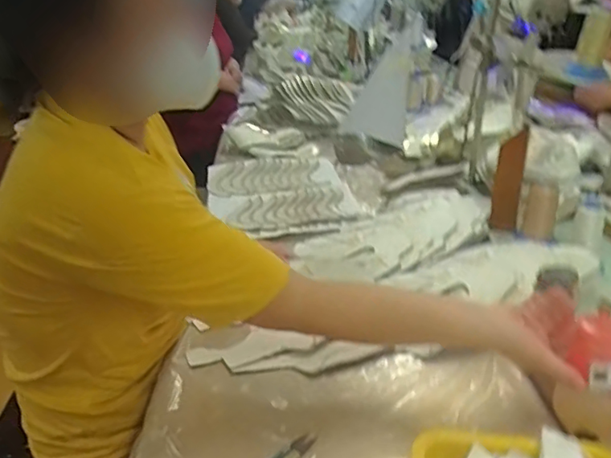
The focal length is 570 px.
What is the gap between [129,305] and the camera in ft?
2.094

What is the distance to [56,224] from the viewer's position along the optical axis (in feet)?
1.915

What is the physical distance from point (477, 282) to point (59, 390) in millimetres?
574

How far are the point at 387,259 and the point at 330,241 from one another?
114 mm

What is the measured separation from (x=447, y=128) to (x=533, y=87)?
1.709 ft

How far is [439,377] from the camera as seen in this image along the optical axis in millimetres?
687

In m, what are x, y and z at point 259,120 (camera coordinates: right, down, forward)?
(-0.135, -0.315, 1.666)

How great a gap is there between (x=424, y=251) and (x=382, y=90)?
0.878 feet

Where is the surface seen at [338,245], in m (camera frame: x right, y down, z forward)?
(0.055, 0.028, 0.972)

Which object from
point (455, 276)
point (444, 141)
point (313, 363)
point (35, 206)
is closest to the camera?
point (35, 206)

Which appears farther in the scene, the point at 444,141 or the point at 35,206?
the point at 444,141

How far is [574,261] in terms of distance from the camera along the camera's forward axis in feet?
2.696

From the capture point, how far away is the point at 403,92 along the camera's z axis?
0.873 m

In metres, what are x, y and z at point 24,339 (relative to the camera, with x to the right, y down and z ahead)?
(-0.337, 0.133, 0.686)

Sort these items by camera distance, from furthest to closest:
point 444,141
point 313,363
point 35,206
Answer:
point 444,141
point 313,363
point 35,206

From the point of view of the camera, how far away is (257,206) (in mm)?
1155

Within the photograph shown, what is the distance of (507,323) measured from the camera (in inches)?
23.11

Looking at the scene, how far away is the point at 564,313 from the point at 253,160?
0.839 m

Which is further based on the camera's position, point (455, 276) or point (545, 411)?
point (455, 276)

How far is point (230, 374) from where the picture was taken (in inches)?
28.01

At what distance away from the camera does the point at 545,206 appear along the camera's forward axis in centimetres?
93.1

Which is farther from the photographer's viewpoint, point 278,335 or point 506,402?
point 278,335

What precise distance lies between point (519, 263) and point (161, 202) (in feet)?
1.712
